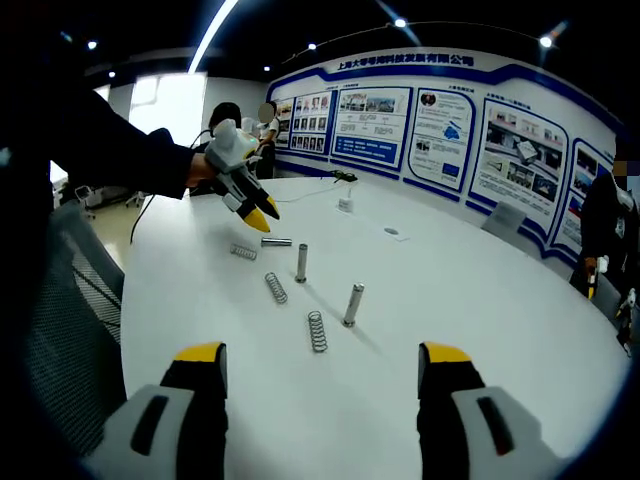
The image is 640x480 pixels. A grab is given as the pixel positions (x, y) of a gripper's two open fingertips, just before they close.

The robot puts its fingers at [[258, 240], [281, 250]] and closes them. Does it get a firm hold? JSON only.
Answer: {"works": true}

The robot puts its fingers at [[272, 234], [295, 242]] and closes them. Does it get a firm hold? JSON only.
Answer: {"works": false, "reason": "misses"}

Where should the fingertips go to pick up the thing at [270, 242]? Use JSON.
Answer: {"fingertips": [[255, 246], [296, 242]]}

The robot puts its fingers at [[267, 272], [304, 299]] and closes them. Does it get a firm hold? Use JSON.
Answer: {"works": false, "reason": "slips"}

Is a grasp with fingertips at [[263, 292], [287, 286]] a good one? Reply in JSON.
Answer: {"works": true}

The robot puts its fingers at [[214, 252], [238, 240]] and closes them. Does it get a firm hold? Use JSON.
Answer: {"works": false, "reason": "misses"}

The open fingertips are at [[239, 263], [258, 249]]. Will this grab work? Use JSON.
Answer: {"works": true}

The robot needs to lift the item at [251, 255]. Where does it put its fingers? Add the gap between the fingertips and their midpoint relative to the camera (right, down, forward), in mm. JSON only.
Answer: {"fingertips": [[230, 260], [253, 246]], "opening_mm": 60, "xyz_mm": [-140, 10, 345]}

